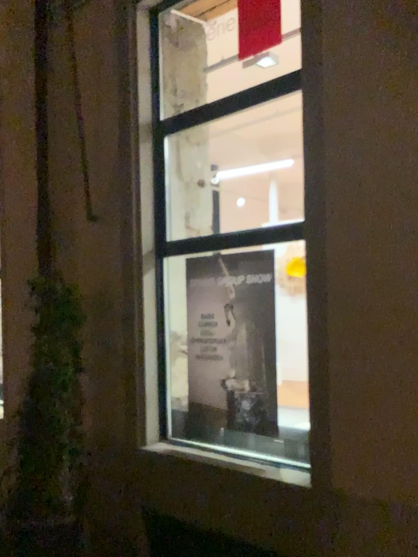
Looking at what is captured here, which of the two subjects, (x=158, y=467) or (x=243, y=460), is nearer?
(x=243, y=460)

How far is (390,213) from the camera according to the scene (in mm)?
3116

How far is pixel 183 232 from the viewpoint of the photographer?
4.77 meters

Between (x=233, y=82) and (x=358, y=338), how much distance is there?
199 cm

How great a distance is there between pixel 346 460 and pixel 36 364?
7.65ft

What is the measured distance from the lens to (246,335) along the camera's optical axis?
4.16 meters

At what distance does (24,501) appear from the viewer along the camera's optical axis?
14.9 ft

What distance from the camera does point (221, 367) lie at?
4.30 metres

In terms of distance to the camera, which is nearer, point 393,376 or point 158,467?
point 393,376

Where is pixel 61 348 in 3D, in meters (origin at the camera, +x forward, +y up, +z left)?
(4.62, -0.48, 1.01)

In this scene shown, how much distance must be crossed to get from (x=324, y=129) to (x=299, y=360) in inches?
49.8

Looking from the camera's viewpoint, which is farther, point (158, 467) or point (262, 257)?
point (158, 467)

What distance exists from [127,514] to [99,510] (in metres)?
0.24

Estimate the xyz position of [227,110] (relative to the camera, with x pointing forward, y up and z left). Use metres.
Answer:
(4.28, 1.06, -0.12)

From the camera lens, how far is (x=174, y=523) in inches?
172

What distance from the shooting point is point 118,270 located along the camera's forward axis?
4.90 m

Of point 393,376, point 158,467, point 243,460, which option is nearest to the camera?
point 393,376

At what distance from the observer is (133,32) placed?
4.80 metres

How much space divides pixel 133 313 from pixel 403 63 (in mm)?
2488

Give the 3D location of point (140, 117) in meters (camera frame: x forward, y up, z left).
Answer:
(4.77, 1.13, 0.48)

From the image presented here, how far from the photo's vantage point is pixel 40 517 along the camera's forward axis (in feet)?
14.9

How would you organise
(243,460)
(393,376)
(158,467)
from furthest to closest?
(158,467)
(243,460)
(393,376)

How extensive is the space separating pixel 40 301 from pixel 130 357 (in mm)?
745
